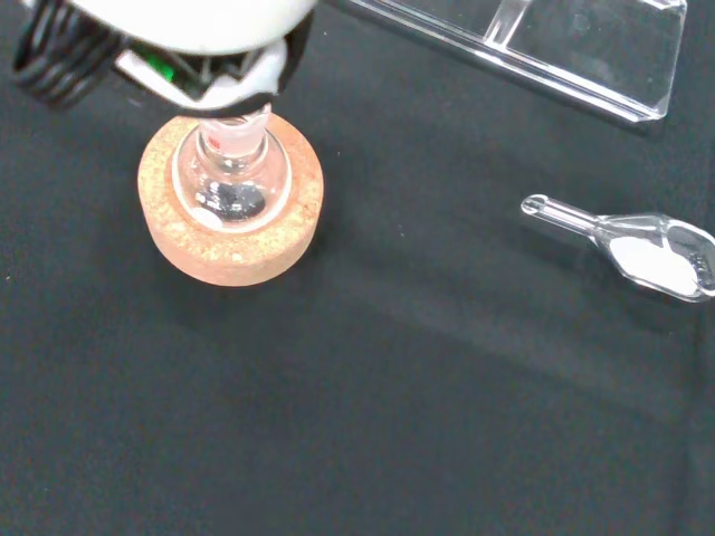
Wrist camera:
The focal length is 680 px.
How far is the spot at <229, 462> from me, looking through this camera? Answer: 11.2 inches
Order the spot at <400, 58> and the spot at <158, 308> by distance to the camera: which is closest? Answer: The spot at <158, 308>
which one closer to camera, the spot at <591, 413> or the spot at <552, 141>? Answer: The spot at <591, 413>
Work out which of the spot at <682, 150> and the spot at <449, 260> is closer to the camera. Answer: The spot at <449, 260>
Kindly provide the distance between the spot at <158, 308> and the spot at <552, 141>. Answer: 8.8 inches
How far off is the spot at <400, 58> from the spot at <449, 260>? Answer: 4.7 inches
